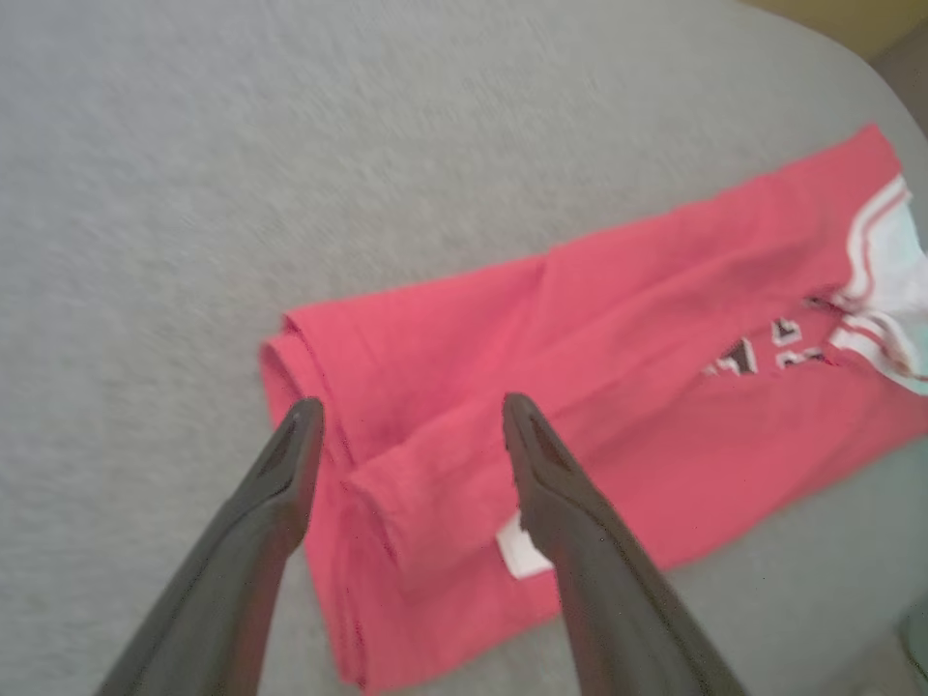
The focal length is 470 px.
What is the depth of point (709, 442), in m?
0.20
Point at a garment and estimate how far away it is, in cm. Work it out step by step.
Location: (594, 325)
Edges: (581, 238), (684, 562)
Span in pixels = √((684 − 581)² + (562 − 238)²) = 340 px
Physical span ≈ 13.4 cm
Depth = focal length × physical span / span in pixels = 470 × 13.4 / 340 = 18.5 cm
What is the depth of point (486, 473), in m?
0.15
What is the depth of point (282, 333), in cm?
15.6
